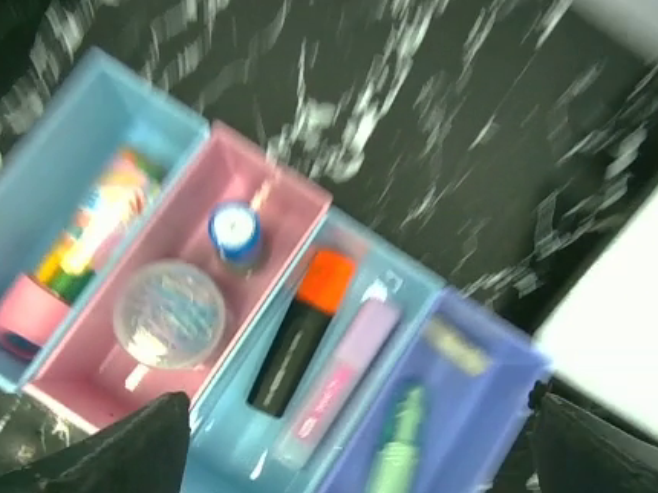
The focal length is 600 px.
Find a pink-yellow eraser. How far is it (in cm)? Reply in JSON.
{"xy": [75, 250], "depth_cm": 33.1}
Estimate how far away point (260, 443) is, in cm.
37.3
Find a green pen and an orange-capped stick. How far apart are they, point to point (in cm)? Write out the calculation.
Green pen: at (397, 450), depth: about 36.7 cm
Orange-capped stick: at (299, 333), depth: about 36.5 cm
Difference across the image: about 9.3 cm
Depth difference = 36.7 - 36.5 = 0.2 cm
Distance = sqrt(difference across the image^2 + depth difference^2) = sqrt(9.3^2 + 0.2^2) = 9.3 cm
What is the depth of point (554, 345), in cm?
36.7
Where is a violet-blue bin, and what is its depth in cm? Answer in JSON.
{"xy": [481, 418], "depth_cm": 36.7}
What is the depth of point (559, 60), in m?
0.424
